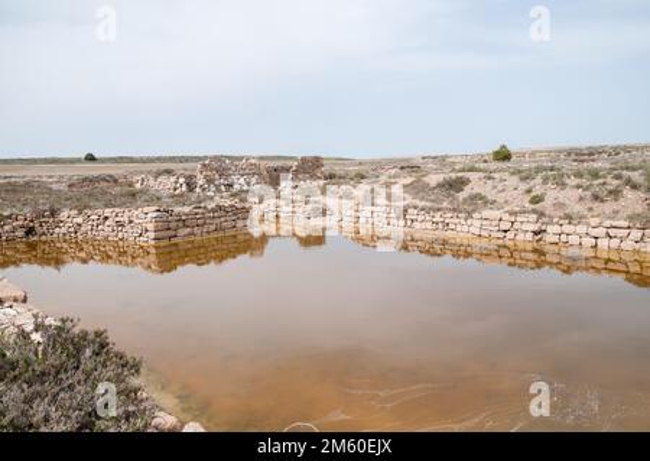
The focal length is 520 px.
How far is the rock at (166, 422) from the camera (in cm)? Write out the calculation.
Edges: (150, 422), (182, 424)
True size ≈ 27.0 cm
Size in the image = √((182 - 150)² + (424 - 422)²) = 32 px
Depth = focal length · true size / size in the image = 520 · 27.0 / 32 = 438.8 cm
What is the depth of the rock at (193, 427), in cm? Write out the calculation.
Edges: (181, 429), (205, 429)
True size ≈ 19.8 cm
Size in the image = 205 - 181 = 24 px
Depth = focal length · true size / size in the image = 520 · 19.8 / 24 = 429.0 cm
